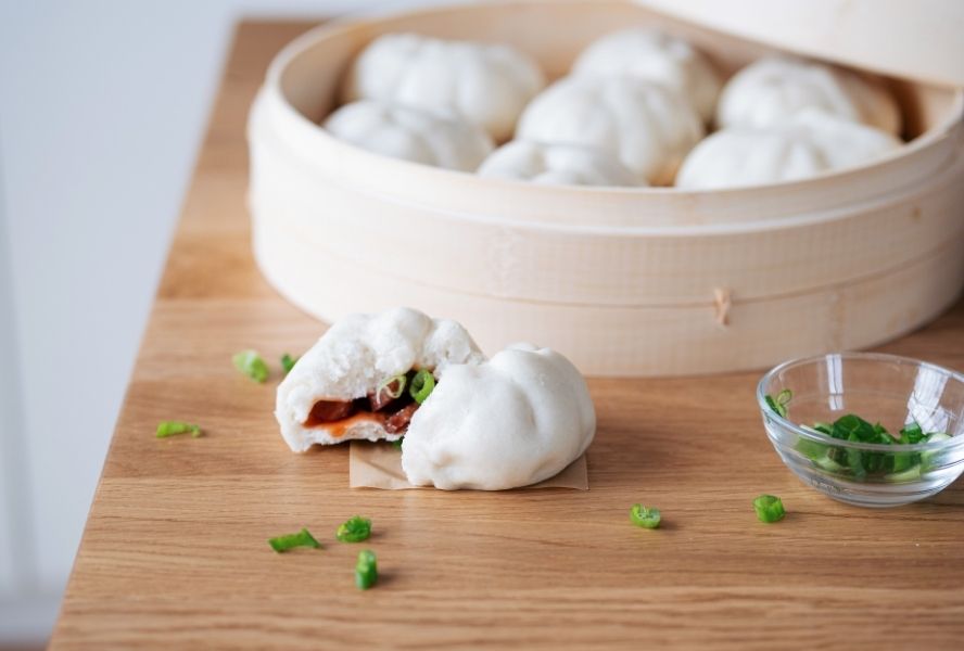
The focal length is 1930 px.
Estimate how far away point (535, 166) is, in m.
0.778
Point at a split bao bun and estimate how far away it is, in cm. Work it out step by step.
Position in the image: (455, 417)
Endpoints: (288, 375), (594, 430)
Size in pixels = √((594 - 288)² + (430 - 375)²) = 311 px
Physical size ≈ 10.5 cm
Depth = focal length · physical size / size in pixels = 1930 · 10.5 / 311 = 65.2 cm
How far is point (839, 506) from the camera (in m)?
0.653
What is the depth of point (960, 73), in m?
0.794
